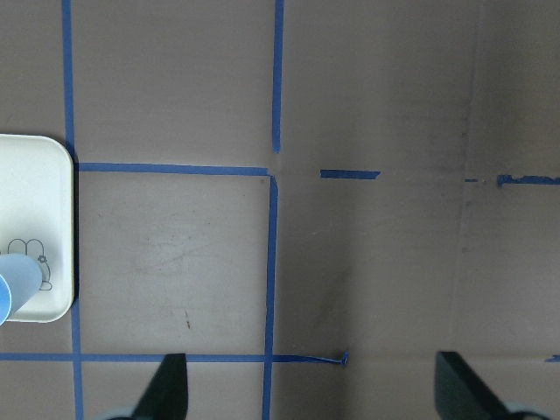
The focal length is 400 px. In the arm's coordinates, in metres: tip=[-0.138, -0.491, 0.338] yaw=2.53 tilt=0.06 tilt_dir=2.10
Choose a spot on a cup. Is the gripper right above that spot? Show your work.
Cup: pixel (20, 270)
Where the gripper would land: (277, 222)
Error right in the image: about -0.284 m
Error up in the image: about -0.042 m
Image right, in the arm's axes = (cos(yaw), sin(yaw)) = (cos(2.53), sin(2.53)) = (-0.819, 0.574)
Image up, in the arm's axes = (-sin(yaw), cos(yaw)) = (-0.574, -0.819)
Move = error right * image right + error up * image up = -0.284 * (-0.819, 0.574) + (-0.042) * (-0.574, -0.819) = (0.257, -0.129) m
Goal = tip + move = (-0.138, -0.491) + (0.257, -0.129) = (0.119, -0.620) m
Length of the move = sqrt(0.257^2 + (-0.129)^2) = 0.288 m
Lined up (within 0.02 m)? 0.288 >= 0.02, so no
